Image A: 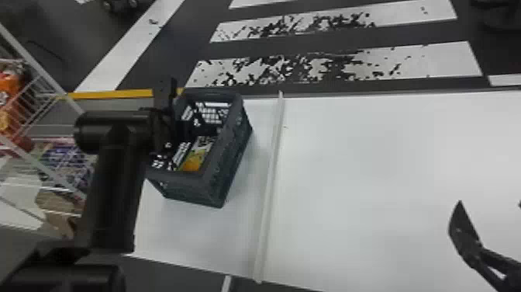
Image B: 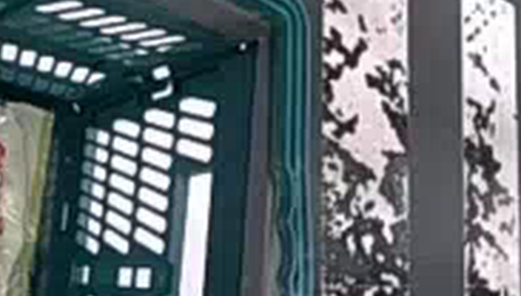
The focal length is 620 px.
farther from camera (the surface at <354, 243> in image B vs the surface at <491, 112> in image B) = the surface at <491, 112> in image B
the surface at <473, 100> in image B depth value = 2.3m
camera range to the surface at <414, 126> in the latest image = 2.0m
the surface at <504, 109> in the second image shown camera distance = 2.5m
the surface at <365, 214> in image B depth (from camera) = 1.8m
